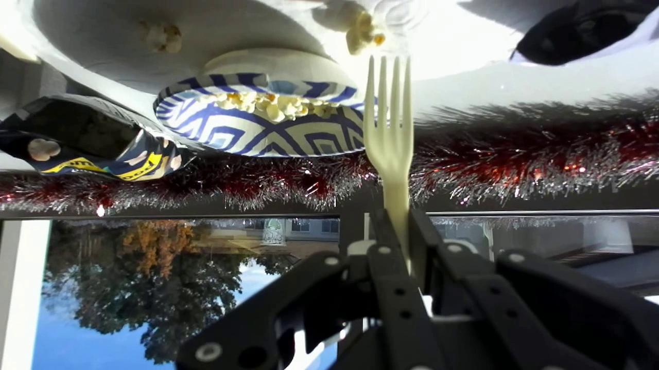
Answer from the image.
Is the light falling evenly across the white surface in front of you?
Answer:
No, some parts of it are brightly lit while others are in shadow.
For this photo, is the patterned bowl at (242, 128) or the spot at (302, 31) closer to the camera?
Answer:
The spot at (302, 31).
Estimate how far from the lens the fork at (392, 156) is. (in cm)
Answer:
~16.3 cm.
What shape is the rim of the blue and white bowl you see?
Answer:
Its rim is round, looking like an oval from this angle.
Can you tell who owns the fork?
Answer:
No, the photo doesn't show that.
